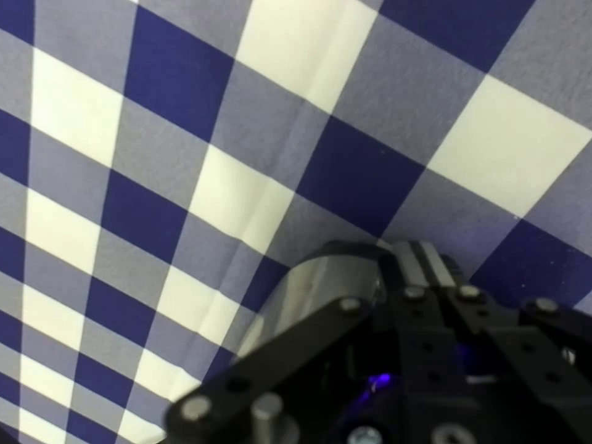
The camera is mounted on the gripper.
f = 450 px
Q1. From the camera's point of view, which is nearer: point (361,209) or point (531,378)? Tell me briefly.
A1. It's point (531,378).

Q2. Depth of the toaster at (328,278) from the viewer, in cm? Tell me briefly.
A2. It's 19 centimetres away.

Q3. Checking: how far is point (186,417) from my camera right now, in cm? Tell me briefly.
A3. I'd say 8 centimetres.

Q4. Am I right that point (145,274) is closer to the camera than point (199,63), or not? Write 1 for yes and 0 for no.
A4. 0

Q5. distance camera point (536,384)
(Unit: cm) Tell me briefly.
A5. About 8 centimetres from the camera.

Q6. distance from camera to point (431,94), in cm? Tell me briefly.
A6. About 17 centimetres.

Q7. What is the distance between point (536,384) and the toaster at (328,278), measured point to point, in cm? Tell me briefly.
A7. Somewhere around 11 centimetres.

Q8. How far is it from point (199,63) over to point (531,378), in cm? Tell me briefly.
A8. Estimated: 17 centimetres.

